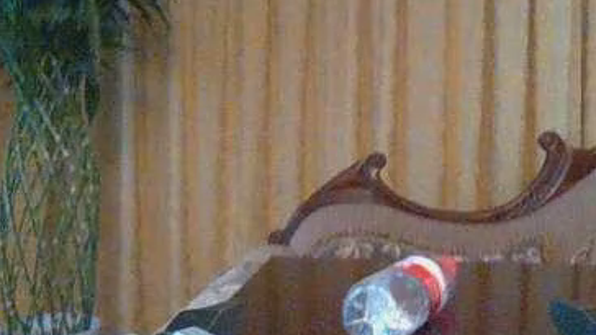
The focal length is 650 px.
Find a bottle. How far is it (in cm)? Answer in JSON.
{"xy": [395, 299], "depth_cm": 56.0}
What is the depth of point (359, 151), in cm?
259.7
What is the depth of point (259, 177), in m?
2.665
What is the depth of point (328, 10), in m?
2.595
